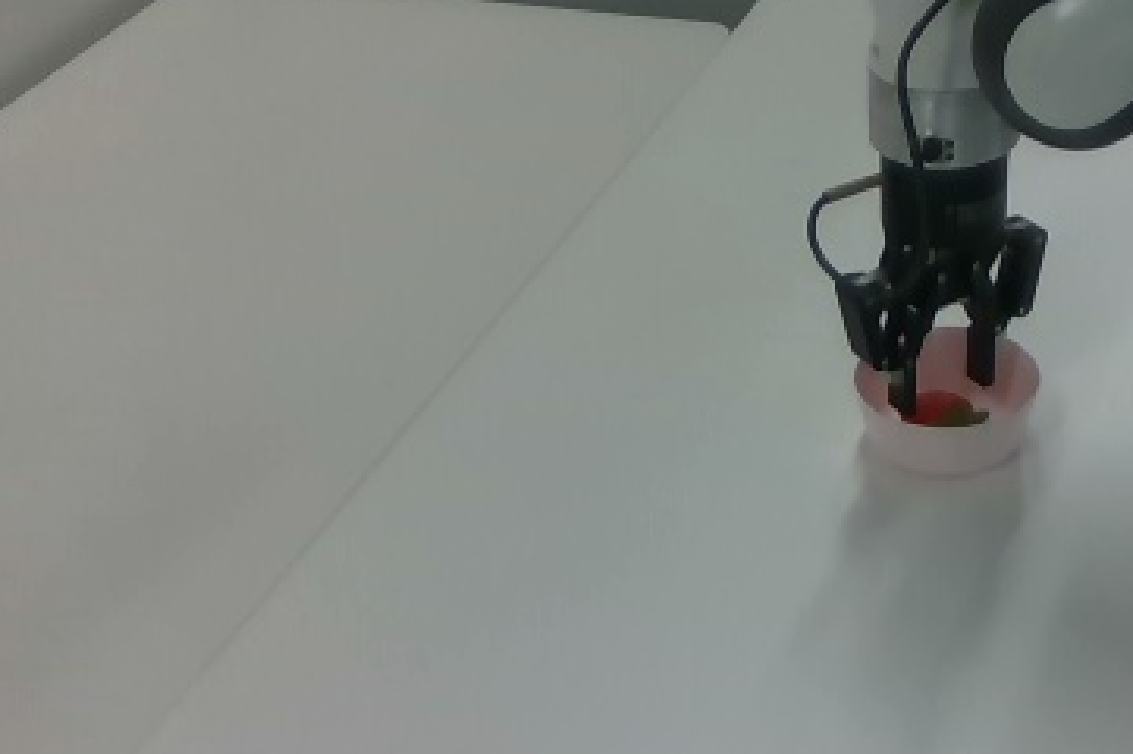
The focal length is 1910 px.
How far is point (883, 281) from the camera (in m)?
1.127
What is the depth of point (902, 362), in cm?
115.7
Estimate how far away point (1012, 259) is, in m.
1.171
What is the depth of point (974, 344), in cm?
120.2
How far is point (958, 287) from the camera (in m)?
1.151
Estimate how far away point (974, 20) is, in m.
1.018
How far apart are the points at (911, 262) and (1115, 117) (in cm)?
21.2
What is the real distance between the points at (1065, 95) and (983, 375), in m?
0.305
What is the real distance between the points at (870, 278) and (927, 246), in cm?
4.0
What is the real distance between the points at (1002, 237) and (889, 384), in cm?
11.2
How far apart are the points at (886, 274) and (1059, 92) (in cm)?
22.2
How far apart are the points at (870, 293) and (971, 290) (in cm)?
7.7
